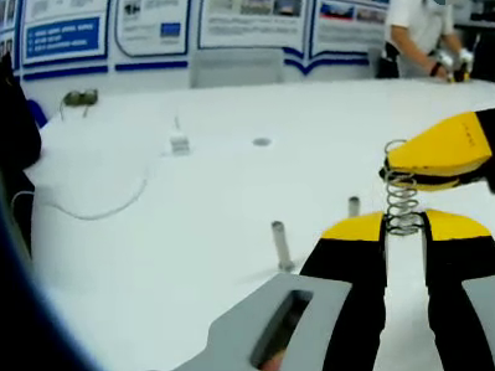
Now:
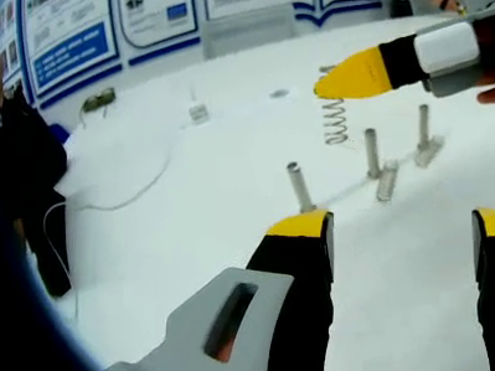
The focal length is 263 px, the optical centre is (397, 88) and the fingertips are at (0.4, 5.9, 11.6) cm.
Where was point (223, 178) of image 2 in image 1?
[202, 219]
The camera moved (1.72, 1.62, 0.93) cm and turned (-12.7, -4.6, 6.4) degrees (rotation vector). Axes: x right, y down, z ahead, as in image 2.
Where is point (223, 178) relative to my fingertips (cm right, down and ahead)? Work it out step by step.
In image 1: (202, 219)
Lens distortion: too large to triangulate
Depth by eye ≈ 26.1 cm
Right of the camera ≈ -21.6 cm
Down from the camera ≈ 11.2 cm
Offset = (right, down, depth) - fingertips = (-21.6, 11.2, 26.1) - (0.4, 5.9, 11.6) = (-22.0, 5.3, 14.5) cm
Between the fingers? no
